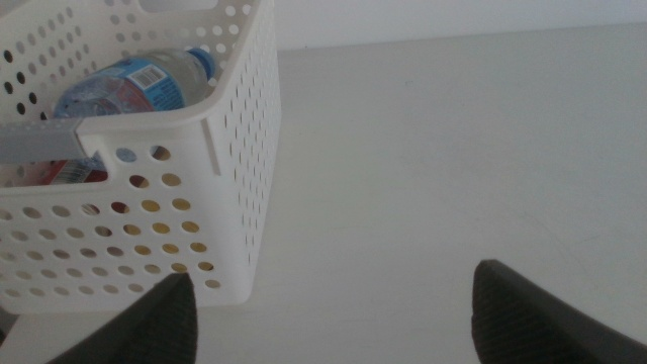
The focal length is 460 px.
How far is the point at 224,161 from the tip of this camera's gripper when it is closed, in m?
0.123

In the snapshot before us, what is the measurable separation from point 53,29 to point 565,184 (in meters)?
0.419

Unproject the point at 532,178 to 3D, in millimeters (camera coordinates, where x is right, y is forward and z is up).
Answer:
(162, 357, 3)

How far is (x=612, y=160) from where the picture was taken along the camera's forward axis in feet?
1.197

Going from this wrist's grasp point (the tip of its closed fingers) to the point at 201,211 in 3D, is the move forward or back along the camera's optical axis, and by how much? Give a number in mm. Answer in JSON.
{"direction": "forward", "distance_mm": 112}

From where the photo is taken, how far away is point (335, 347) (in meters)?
0.256

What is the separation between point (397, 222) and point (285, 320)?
10.9 cm

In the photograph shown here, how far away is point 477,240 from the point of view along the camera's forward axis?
0.310 metres

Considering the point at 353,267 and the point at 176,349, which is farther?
the point at 353,267

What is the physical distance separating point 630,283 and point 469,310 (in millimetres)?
99

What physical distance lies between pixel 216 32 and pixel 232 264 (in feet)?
0.792

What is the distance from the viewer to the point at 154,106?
31.3cm

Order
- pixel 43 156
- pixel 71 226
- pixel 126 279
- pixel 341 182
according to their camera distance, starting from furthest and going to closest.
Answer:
pixel 341 182 > pixel 126 279 > pixel 71 226 > pixel 43 156

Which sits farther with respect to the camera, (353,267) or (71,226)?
(353,267)

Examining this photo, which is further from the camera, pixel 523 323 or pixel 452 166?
pixel 452 166

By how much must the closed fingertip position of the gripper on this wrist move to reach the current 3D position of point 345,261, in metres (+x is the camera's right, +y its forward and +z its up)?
(0.010, 0.186, -0.022)

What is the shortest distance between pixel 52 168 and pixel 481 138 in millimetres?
344

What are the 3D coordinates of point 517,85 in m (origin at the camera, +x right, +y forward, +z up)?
(0.200, 0.476, 0.100)

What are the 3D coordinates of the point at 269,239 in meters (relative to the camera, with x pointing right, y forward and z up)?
(-0.039, 0.329, -0.041)

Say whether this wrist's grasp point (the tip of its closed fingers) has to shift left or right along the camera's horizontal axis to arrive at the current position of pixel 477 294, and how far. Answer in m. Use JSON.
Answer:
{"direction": "right", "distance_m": 0.034}

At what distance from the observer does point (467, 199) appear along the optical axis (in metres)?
0.343

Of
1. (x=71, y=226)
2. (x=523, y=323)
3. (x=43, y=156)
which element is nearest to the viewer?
(x=523, y=323)

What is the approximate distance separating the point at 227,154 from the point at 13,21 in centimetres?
22.2

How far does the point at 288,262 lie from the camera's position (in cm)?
30.9

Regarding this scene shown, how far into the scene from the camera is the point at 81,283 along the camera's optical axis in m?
0.269

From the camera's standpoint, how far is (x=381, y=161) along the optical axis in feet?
1.288

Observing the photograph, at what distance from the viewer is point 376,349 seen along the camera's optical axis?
9.96 inches
